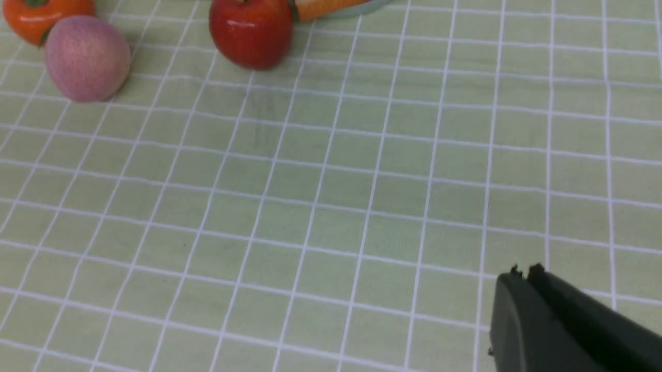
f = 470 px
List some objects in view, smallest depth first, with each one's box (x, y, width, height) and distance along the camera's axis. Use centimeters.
1. red apple: [209, 0, 84, 70]; 42.2 cm
2. pink peach: [45, 16, 86, 87]; 43.6 cm

